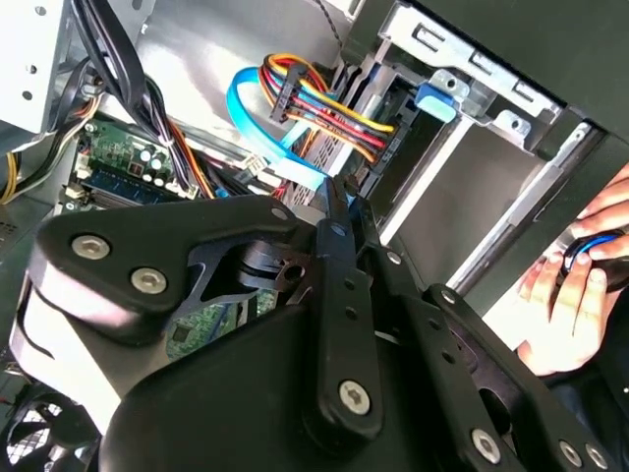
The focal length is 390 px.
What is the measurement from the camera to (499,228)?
0.18 metres

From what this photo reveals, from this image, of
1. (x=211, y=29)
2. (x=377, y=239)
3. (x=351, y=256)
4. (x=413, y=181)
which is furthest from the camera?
(x=211, y=29)

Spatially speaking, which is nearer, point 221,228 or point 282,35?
point 221,228

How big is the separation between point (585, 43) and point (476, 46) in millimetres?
39

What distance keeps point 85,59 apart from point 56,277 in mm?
190

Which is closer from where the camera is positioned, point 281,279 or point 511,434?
point 511,434

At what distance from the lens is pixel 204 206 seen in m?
0.10

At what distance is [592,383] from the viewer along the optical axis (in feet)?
1.79

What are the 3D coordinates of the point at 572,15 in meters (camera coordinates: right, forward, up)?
(0.089, 0.133, 0.075)

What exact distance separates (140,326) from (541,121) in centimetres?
17.0

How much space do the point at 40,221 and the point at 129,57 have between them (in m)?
0.21

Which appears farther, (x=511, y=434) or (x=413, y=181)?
(x=413, y=181)

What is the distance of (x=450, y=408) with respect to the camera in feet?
0.23

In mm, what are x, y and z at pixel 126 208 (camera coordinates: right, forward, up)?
(-40, 83, 5)

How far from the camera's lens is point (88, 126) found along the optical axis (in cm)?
28.7

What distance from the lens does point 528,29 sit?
13.4 cm

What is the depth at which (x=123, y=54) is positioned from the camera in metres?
0.17

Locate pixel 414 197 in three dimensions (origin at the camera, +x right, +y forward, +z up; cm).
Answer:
(4.8, 18.6, 1.8)

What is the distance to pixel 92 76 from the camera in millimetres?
249

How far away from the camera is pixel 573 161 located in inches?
6.51

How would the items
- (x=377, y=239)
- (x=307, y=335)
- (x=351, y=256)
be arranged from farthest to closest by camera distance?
(x=377, y=239)
(x=351, y=256)
(x=307, y=335)

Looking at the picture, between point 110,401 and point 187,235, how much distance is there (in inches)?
1.42

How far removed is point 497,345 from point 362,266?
4.5cm
